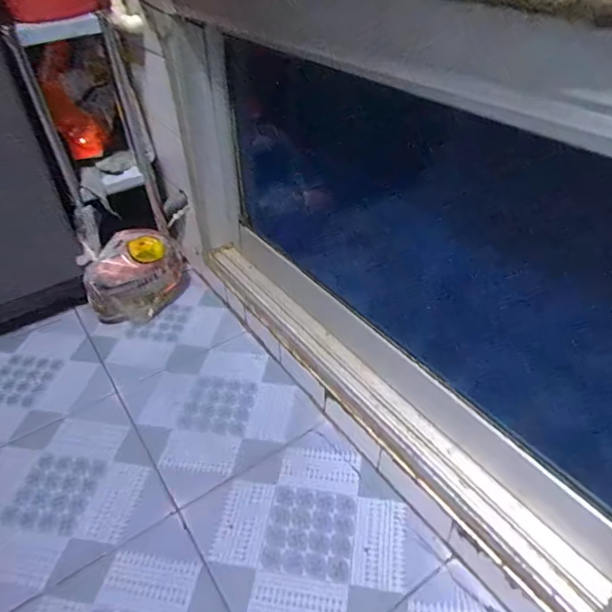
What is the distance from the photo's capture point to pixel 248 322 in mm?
1078

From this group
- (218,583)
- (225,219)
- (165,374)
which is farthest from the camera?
(225,219)

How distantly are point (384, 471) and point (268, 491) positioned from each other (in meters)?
0.19

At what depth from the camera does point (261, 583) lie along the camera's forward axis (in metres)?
0.67

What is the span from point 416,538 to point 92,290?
82.7 cm

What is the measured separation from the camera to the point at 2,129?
4.773ft

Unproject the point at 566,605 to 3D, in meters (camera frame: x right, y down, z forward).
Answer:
(0.298, 0.343, 0.550)

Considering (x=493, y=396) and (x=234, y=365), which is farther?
(x=234, y=365)

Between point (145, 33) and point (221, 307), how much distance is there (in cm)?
57.5

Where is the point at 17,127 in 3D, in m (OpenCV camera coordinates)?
(-0.873, -0.542, 1.454)

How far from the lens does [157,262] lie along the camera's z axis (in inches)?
43.30

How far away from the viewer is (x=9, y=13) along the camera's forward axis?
0.83 meters

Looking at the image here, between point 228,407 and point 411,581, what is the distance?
0.43m

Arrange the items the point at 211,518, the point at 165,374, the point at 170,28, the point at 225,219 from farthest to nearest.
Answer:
the point at 225,219, the point at 165,374, the point at 170,28, the point at 211,518

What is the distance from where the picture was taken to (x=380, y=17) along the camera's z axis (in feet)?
1.48

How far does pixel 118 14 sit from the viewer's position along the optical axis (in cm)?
92.2

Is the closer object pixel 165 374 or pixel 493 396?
pixel 493 396

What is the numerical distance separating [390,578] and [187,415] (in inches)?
17.50

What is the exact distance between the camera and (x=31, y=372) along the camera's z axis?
1096 mm

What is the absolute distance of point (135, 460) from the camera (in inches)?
31.93

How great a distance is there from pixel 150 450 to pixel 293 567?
0.32m

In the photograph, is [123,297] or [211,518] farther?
[123,297]

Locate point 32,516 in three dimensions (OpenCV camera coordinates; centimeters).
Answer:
(-42.6, 32.8, 74.7)
